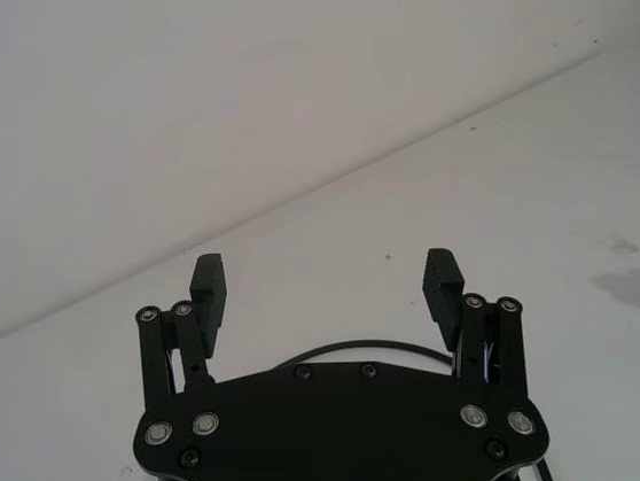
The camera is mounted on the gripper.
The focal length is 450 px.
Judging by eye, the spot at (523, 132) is 536 mm from the camera.
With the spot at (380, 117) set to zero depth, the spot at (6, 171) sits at -164 mm.
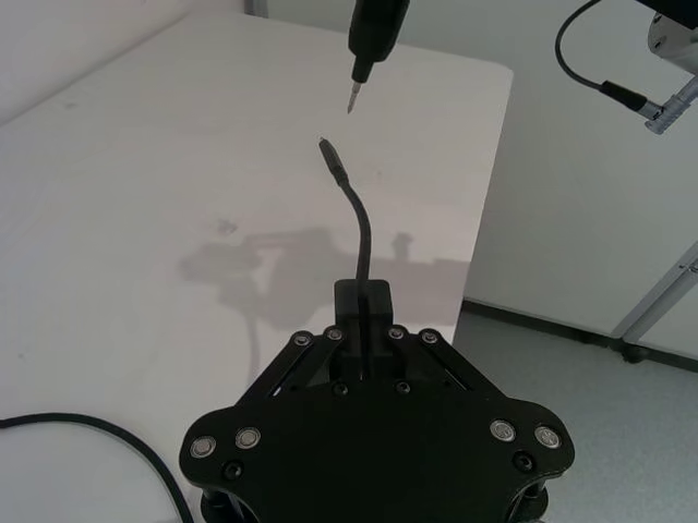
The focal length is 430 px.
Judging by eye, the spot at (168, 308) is 306 mm from the camera.
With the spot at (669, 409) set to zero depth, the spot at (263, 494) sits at -1017 mm.
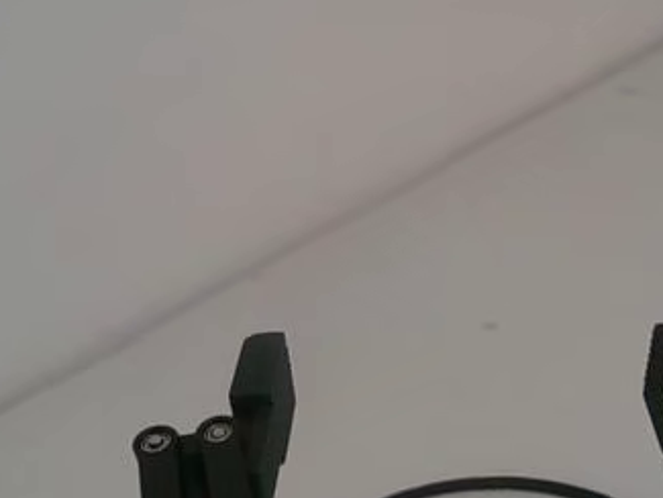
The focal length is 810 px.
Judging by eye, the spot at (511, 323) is 395 mm from the camera.
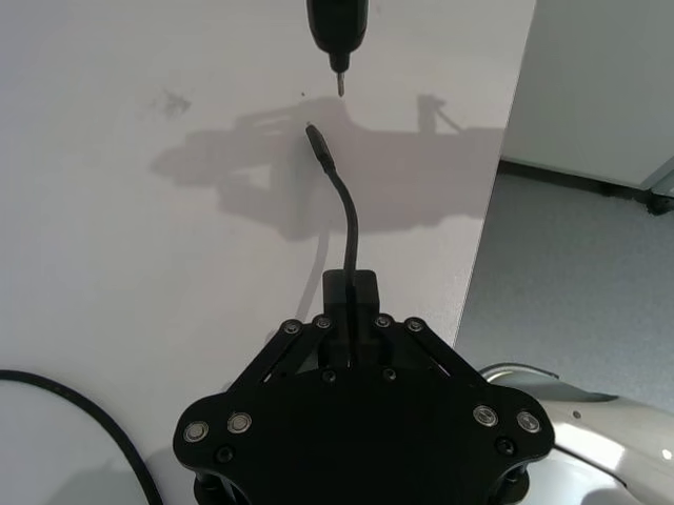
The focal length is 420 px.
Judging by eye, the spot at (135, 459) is 184 mm from the camera.
